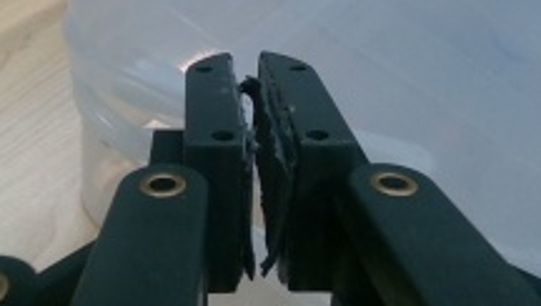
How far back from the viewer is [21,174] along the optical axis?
27.0 cm

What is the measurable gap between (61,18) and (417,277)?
325 millimetres

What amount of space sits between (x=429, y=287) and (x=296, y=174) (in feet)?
0.09

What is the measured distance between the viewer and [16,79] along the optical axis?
29.8 centimetres

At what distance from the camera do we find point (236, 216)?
0.09 m

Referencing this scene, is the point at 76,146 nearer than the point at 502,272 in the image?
No

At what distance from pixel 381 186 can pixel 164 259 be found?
3.2cm

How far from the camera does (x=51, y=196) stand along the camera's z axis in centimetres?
26.9

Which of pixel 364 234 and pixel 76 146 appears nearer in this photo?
pixel 364 234

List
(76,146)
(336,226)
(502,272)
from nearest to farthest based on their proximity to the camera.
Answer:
(502,272), (336,226), (76,146)

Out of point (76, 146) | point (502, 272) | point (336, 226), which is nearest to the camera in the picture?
point (502, 272)

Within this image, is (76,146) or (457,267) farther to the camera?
(76,146)

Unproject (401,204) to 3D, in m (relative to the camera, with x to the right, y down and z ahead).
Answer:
(0.017, 0.006, 0.073)

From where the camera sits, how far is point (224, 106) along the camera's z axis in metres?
0.10

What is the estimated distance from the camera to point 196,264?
62mm

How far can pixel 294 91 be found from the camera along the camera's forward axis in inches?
3.85

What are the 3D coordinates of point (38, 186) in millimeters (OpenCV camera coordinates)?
(-120, 18, 270)

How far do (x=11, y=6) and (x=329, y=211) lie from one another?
314 millimetres

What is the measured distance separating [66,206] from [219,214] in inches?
8.18

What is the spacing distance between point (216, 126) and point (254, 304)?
20.1 centimetres

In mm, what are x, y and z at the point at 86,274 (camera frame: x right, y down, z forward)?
(-20, 13, 59)

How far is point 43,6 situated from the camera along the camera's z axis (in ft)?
1.09

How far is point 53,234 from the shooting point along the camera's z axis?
0.852ft
